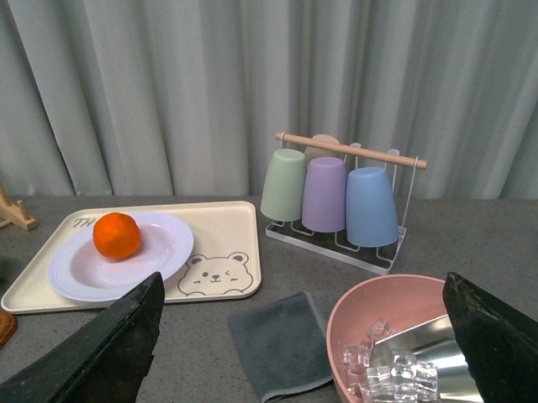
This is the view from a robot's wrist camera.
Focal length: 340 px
claw tip to the grey cloth near (282, 344) distance: 35.2 cm
